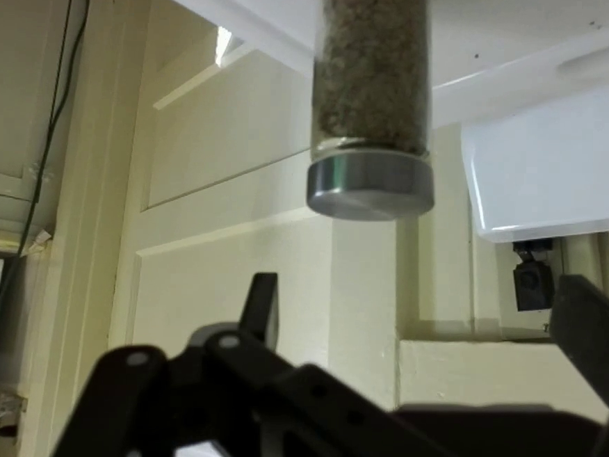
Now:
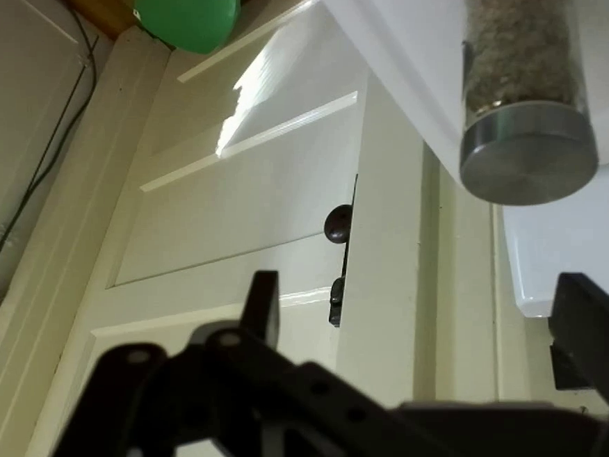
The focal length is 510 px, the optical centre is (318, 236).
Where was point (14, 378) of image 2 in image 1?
[80, 300]
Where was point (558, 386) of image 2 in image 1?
[520, 308]
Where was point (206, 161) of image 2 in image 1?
[209, 71]
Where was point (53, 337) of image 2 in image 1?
[104, 261]
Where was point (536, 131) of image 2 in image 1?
[353, 185]
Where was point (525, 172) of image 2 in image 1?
[366, 207]
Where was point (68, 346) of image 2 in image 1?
[120, 267]
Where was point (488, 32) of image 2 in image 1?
[326, 53]
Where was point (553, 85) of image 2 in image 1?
[377, 126]
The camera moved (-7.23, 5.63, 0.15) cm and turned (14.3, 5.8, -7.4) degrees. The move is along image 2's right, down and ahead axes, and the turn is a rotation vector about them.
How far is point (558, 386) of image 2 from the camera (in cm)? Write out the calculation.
Match in image 1: (520, 308)
Lens distortion: small
Without the rotation = (520, 308) rotated by (-14.3, -5.8, 7.4) degrees = (455, 464)
Shift in x = 455 − 558 = -103 px
Pixels from centre = 455 − 318 = 137 px
Depth = (focal length × move right − pixels from centre × move ahead) ÷ shift = (510 × (-7.23) − 137 × 0.15) ÷ (-103) = (-3687.3 − 20.55) ÷ (-103) = -3707.85 ÷ (-103) = 36.0 cm
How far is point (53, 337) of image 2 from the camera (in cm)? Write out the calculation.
Match in image 1: (104, 261)
Lens distortion: small
Without the rotation = (104, 261) rotated by (-14.3, -5.8, 7.4) degrees = (20, 363)
Shift in x = 20 − 53 = -33 px
Pixels from centre = 20 − 318 = -298 px
Depth = (focal length × move right − pixels from centre × move ahead) ÷ shift = (510 × (-7.23) − (-298) × 0.15) ÷ (-33) = (-3687.3 − (-44.7)) ÷ (-33) = -3642.6 ÷ (-33) = 110.4 cm
